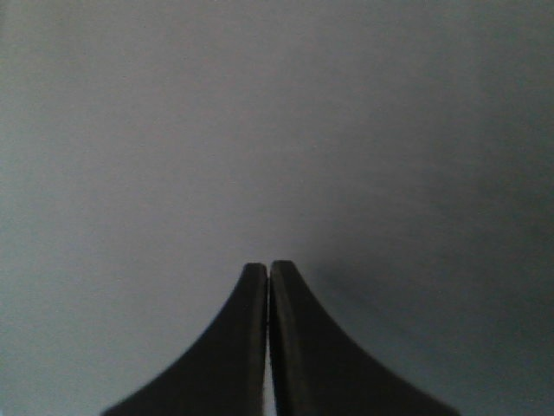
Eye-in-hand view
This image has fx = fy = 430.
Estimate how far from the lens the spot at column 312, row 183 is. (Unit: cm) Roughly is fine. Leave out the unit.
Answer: 13
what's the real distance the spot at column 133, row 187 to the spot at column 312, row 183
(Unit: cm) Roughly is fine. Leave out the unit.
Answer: 10
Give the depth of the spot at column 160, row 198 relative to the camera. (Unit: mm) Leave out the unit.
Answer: 184
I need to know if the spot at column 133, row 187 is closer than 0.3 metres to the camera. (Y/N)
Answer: Y
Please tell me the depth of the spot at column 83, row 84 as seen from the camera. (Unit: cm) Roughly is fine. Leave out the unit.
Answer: 22
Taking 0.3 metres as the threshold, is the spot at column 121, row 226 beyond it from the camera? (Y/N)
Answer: N
